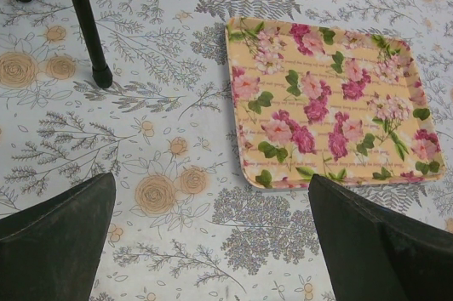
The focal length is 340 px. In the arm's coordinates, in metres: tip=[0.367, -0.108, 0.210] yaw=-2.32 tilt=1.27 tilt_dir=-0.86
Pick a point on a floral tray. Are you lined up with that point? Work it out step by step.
Floral tray: at (330, 105)
Going straight down, the gripper lands at: (147, 229)
Error right in the picture ≈ 0.217 m
Error up in the picture ≈ 0.162 m
Picture right, in the arm's axes = (cos(yaw), sin(yaw)) = (cos(-2.32), sin(-2.32)) = (-0.681, -0.732)
Picture up, in the arm's axes = (-sin(yaw), cos(yaw)) = (0.732, -0.681)
Move = error right × picture right + error up × picture up = 0.217 × (-0.681, -0.732) + 0.162 × (0.732, -0.681) = (-0.029, -0.269) m
Target = tip + move = (0.367, -0.108) + (-0.029, -0.269) = (0.338, -0.377) m
Distance to move = √((-0.029)² + (-0.269)²) = 0.271 m
Lined up (within 0.02 m)? 0.271 ≥ 0.02, so no
